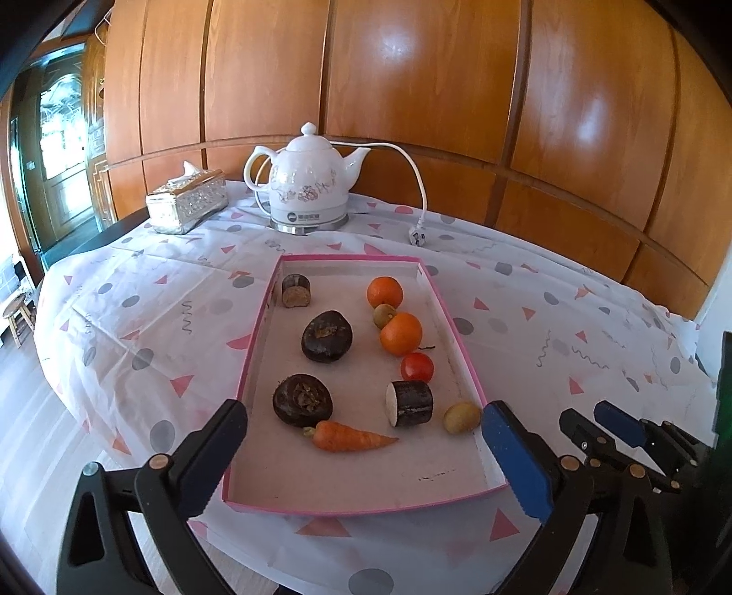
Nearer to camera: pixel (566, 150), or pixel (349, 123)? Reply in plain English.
pixel (566, 150)
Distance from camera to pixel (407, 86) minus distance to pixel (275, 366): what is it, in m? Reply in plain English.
by 0.151 m
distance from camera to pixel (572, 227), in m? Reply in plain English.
0.448 m from the camera.
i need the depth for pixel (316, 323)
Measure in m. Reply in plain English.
The depth is 0.255 m.
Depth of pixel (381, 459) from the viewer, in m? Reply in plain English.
It's 0.187 m away.
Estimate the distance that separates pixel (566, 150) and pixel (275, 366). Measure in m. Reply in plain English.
My estimate is 0.610 m.
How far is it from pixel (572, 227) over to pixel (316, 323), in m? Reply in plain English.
0.556 m or so.
